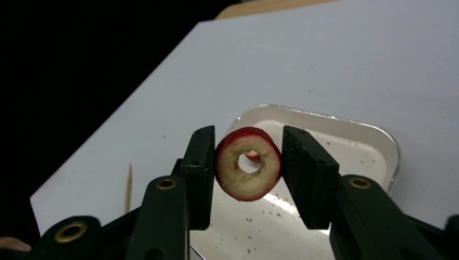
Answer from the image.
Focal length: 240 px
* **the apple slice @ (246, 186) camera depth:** 8.2 centimetres
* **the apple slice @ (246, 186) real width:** 2.3 centimetres
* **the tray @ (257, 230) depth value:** 18.5 centimetres
